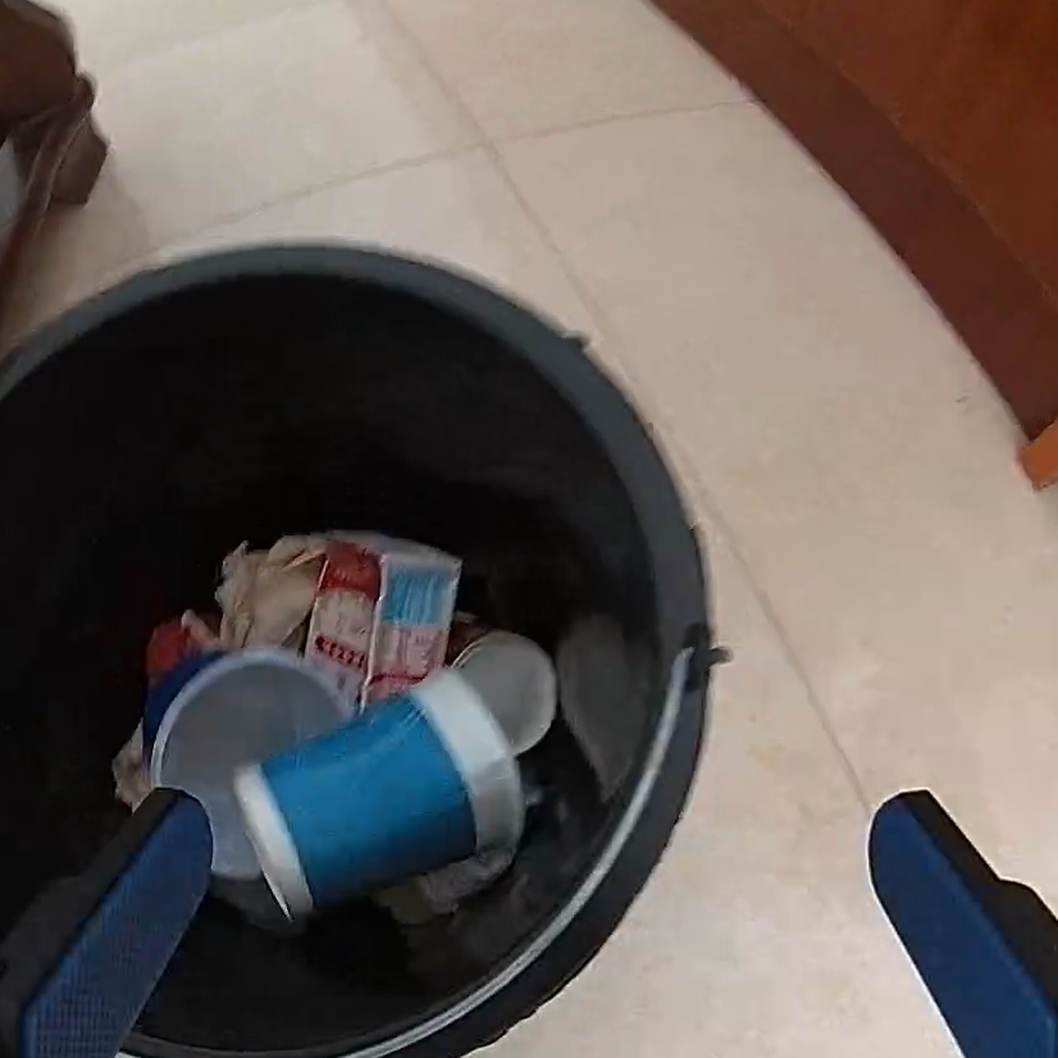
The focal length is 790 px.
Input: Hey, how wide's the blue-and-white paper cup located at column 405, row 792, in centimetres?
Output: Roughly 5.5 centimetres.
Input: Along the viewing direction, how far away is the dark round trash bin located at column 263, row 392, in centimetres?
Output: Around 27.1 centimetres.
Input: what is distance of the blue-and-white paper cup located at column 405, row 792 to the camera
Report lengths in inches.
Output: It's about 9.6 inches away.
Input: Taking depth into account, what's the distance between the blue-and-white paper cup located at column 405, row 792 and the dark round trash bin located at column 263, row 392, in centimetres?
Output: Roughly 15.1 centimetres in a straight line.
